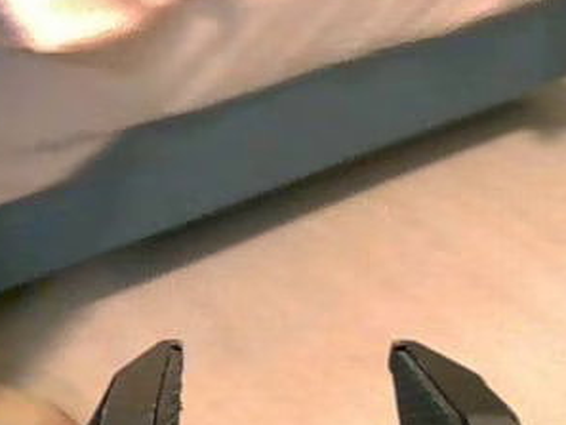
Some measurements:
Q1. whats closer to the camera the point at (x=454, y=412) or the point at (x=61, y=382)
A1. The point at (x=454, y=412).

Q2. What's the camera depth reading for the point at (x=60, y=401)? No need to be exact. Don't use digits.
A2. Nine hundred fifty-four millimetres.

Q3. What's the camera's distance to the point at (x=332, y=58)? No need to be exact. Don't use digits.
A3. One thousand one hundred twenty-one millimetres.

